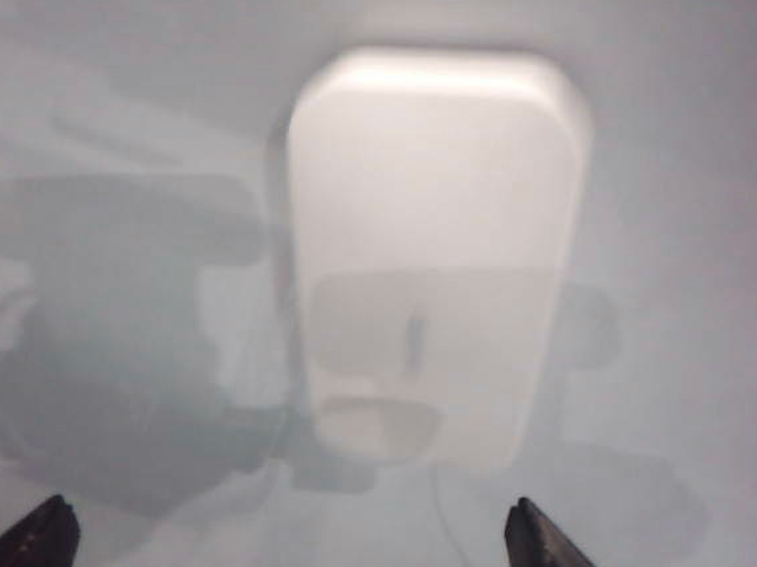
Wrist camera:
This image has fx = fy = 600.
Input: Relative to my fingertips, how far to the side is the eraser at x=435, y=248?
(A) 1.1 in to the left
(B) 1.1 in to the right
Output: (B) 1.1 in to the right
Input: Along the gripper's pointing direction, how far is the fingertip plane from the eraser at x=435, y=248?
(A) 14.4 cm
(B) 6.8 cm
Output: (B) 6.8 cm
